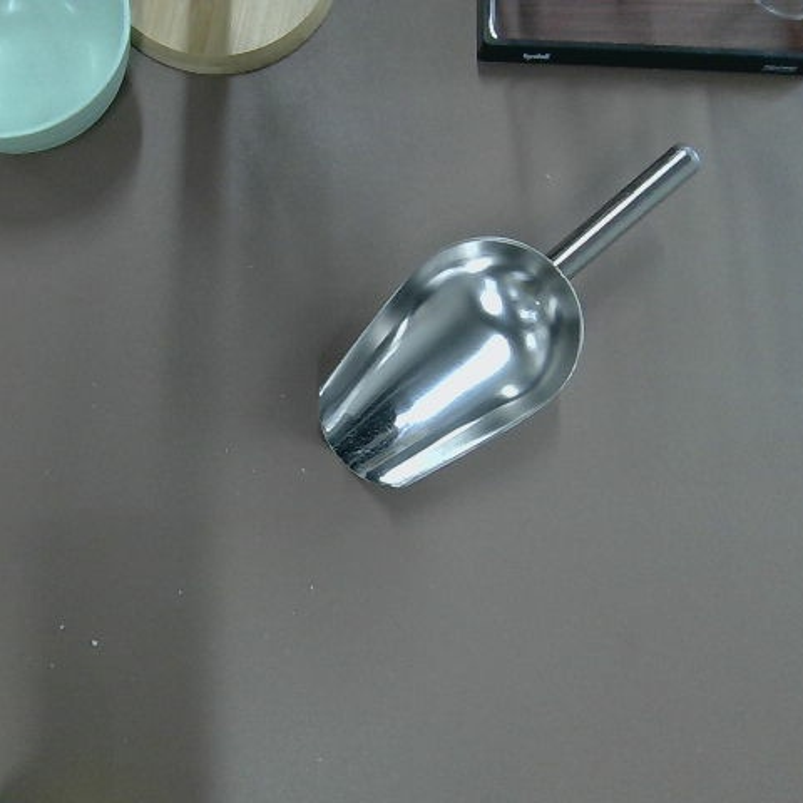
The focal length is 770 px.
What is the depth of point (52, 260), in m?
0.44
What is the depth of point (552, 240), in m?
0.45
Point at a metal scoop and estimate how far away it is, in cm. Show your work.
Location: (472, 347)
Edges: (351, 468), (670, 149)
Span in pixels = sqrt((670 - 351)^2 + (468 - 149)^2) = 451 px
Physical span ≈ 23.7 cm
Depth = focal length * physical span / span in pixels = 770 * 23.7 / 451 = 40.5 cm
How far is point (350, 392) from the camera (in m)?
0.41
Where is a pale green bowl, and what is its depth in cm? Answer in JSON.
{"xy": [12, 76], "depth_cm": 45.6}
